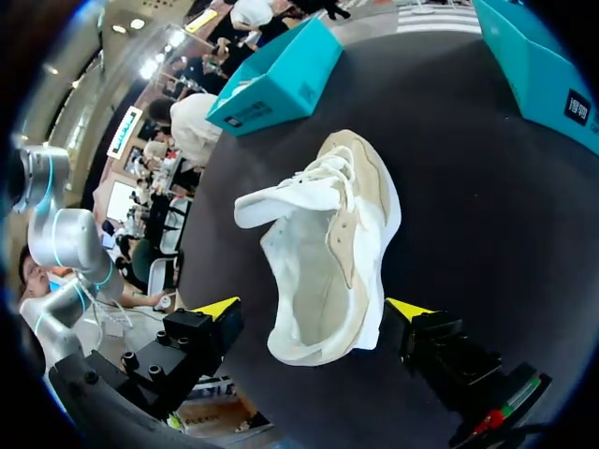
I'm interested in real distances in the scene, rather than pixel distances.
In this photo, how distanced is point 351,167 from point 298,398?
1.160 ft

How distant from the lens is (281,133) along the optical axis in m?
0.43

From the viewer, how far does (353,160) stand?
186 mm

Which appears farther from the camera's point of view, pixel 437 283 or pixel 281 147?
pixel 281 147

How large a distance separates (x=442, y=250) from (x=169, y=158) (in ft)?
9.10

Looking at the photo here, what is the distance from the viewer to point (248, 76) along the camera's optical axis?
0.55 metres

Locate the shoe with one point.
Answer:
(327, 233)

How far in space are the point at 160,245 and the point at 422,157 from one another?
147.9 centimetres

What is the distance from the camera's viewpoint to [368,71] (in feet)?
1.02

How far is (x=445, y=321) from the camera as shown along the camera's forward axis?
0.06 m

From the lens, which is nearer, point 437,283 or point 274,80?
point 437,283

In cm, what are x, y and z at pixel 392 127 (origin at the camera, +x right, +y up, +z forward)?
(12.2, 15.7, 25.5)

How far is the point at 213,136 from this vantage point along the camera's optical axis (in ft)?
2.98

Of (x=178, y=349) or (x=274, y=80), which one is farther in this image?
(x=274, y=80)

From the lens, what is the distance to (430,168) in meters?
0.21

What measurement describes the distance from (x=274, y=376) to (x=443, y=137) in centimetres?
46.6

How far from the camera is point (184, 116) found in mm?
776

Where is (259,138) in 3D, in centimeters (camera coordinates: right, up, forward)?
(-14.6, 25.1, 48.9)
